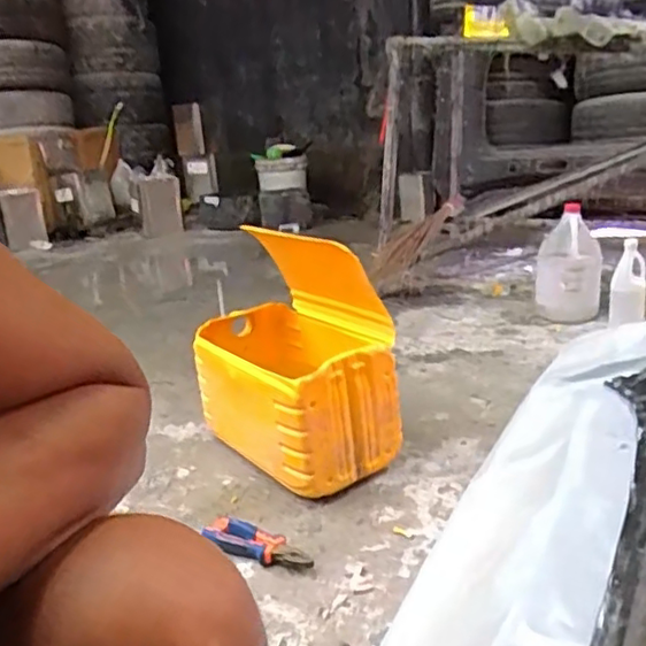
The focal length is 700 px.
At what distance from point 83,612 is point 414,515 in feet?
3.082

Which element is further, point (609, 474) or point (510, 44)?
point (510, 44)

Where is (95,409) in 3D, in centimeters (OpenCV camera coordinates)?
(-9.8, 3.8, 30.5)

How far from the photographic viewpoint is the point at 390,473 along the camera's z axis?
1.252m

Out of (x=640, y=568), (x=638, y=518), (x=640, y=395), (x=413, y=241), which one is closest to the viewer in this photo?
(x=640, y=568)

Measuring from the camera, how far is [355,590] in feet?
3.210

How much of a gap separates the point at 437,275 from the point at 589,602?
1.916m

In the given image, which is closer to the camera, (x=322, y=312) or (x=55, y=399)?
(x=55, y=399)

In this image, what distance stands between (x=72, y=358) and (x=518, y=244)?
256.2 centimetres

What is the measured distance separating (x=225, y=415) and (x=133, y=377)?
101.8 cm

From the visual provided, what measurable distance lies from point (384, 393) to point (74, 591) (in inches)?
38.42

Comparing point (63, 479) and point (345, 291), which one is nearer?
point (63, 479)

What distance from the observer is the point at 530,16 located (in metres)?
1.756

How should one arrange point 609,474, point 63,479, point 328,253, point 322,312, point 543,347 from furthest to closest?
point 543,347 → point 322,312 → point 328,253 → point 609,474 → point 63,479

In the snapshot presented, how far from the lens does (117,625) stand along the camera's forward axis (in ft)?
0.830

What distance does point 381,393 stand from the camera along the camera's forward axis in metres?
1.205

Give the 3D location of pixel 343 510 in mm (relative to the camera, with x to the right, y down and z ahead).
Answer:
(34, 313, 1171)

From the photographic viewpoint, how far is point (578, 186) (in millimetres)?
2033

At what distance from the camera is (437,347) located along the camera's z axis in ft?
5.995

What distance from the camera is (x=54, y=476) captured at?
26.9 cm

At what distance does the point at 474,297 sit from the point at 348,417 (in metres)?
1.169

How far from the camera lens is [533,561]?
0.605 meters

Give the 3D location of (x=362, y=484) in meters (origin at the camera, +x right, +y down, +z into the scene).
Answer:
(0.070, 0.283, 1.234)
